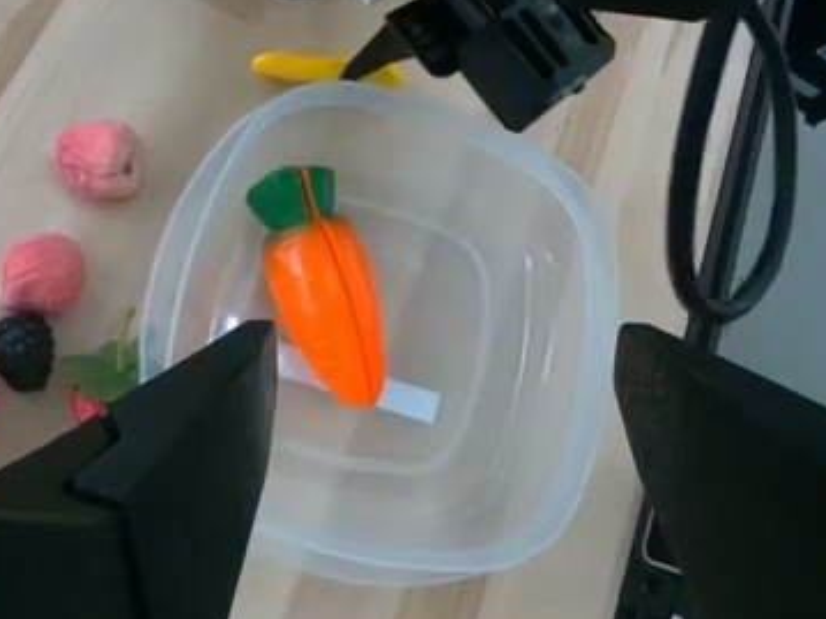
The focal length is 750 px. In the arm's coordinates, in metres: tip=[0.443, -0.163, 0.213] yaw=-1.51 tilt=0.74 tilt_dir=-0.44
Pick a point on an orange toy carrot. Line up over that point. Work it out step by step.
Orange toy carrot: pixel (316, 263)
Going straight down, the gripper lands at: (204, 406)
Offset right in the picture: about 0.029 m
Offset up in the picture: about 0.048 m
Picture right, in the arm's axes = (cos(yaw), sin(yaw)) = (cos(-1.51), sin(-1.51)) = (0.061, -0.998)
Picture up, in the arm's axes = (-sin(yaw), cos(yaw)) = (0.998, 0.061)
Move = offset right * picture right + offset up * picture up = 0.029 * (0.061, -0.998) + 0.048 * (0.998, 0.061) = (0.050, -0.026) m
New position = tip + move = (0.443, -0.163) + (0.050, -0.026) = (0.493, -0.189) m
Length of the move = sqrt(0.050^2 + (-0.026)^2) = 0.056 m
Lined up already (within 0.02 m)? 0.056 >= 0.02, so no
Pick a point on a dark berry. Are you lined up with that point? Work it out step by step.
Dark berry: pixel (19, 334)
Going straight down, the gripper lands at: (204, 406)
Offset right in the picture: about -0.066 m
Offset up in the picture: about 0.021 m
Picture right, in the arm's axes = (cos(yaw), sin(yaw)) = (cos(-1.51), sin(-1.51)) = (0.061, -0.998)
Picture up, in the arm's axes = (-sin(yaw), cos(yaw)) = (0.998, 0.061)
Move = offset right * picture right + offset up * picture up = -0.066 * (0.061, -0.998) + 0.021 * (0.998, 0.061) = (0.017, 0.067) m
New position = tip + move = (0.443, -0.163) + (0.017, 0.067) = (0.460, -0.096) m
Length of the move = sqrt(0.017^2 + 0.067^2) = 0.069 m
Lined up (within 0.02 m)? 0.069 >= 0.02, so no
